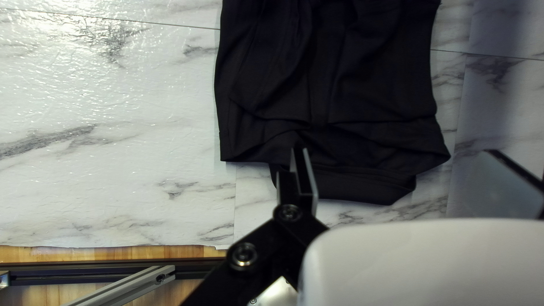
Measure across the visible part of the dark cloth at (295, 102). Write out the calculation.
True size ≈ 27.8 cm
Edges: (216, 102), (435, 102)
Size in pixels = 435 - 216 = 219 px
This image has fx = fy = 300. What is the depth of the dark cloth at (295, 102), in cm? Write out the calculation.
Distance = focal length × true size / size in pixels = 300 × 27.8 / 219 = 38.1 cm
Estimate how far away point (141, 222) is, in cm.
37.6
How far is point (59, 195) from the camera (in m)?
0.36
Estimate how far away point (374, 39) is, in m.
0.36
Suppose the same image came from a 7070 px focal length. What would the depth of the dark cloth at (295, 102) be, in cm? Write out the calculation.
Distance = focal length × true size / size in pixels = 7070 × 27.8 / 219 = 897.5 cm
